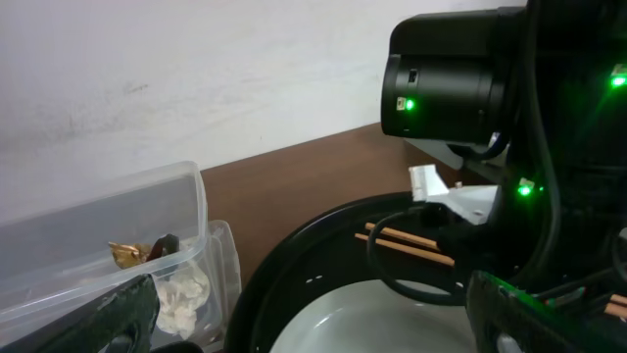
To be in line with the plate at (392, 319), the fingertips should slide 0.07m to the right.
Only counting the approach direction, the plate at (392, 319) is forward of the fingertip plane by 0.12m.
For the fingers to point right at the plate at (392, 319), the wrist-cam view says move down.
